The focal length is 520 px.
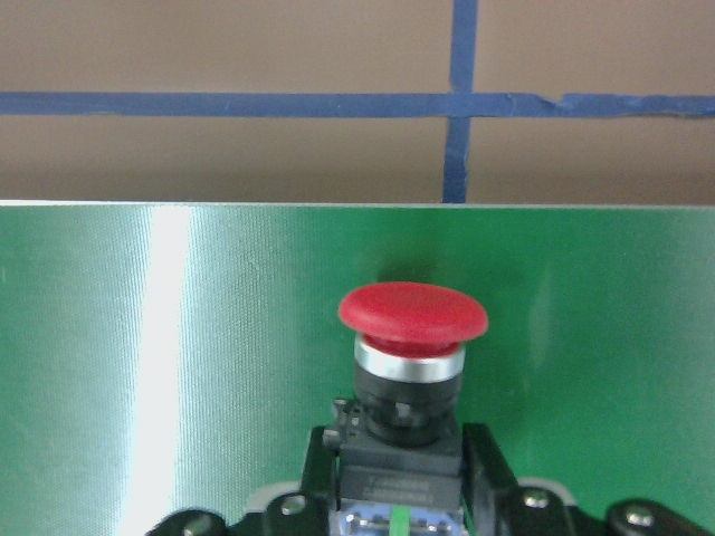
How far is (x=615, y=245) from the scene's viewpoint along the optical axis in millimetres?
157

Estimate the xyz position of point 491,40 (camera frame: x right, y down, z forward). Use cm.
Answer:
(5.4, -9.4, 21.4)

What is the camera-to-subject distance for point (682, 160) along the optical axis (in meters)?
0.21

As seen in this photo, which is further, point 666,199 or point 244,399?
point 666,199

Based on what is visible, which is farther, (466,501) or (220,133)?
(220,133)

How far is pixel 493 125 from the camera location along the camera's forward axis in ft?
0.72

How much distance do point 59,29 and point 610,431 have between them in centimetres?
27.1

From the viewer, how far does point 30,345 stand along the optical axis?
17.3cm

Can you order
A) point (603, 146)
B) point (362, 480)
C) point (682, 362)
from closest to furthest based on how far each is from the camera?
point (362, 480) < point (682, 362) < point (603, 146)

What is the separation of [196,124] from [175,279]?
0.299 ft

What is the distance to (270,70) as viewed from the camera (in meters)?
0.22

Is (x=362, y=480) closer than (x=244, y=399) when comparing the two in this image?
Yes

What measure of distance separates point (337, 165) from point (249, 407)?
109 mm

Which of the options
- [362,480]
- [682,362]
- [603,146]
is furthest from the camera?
[603,146]

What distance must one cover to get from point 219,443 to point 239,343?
0.04 metres

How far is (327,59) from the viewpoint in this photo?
8.67 inches

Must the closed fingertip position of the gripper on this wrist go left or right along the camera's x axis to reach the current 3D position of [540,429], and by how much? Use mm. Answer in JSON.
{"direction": "right", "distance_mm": 46}

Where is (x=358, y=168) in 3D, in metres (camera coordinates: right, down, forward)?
(-0.001, -0.043, 0.225)

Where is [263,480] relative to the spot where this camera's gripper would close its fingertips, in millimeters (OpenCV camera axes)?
(-44, 13, 12)

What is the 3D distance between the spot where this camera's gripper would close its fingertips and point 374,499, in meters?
0.02

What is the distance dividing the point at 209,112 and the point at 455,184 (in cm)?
11.2

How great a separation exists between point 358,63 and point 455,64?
0.04m

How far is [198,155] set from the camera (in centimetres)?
23.0

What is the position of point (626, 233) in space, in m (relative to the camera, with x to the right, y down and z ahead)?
(0.080, -0.010, 0.156)

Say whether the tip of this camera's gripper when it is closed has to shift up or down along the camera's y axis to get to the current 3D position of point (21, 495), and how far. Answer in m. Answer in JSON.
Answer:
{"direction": "down", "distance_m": 0.022}

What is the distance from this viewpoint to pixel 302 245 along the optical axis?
0.535 ft

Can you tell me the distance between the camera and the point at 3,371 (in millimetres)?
175
